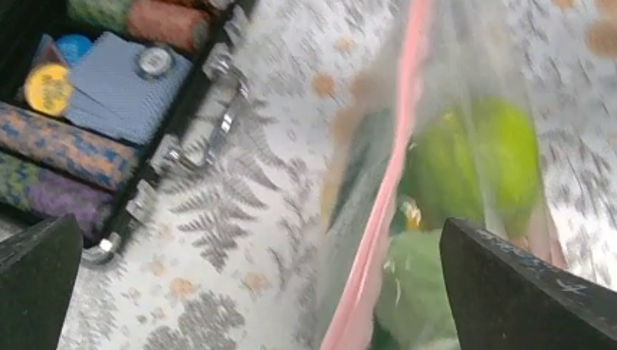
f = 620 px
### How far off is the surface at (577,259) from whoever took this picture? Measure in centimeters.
45.3 cm

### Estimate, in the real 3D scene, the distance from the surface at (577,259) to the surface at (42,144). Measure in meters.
0.428 m

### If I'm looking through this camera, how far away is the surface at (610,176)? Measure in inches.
18.7 in

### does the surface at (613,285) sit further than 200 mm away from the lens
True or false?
true

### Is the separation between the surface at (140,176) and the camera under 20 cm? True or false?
false

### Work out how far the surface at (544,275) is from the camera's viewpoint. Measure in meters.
0.109 m

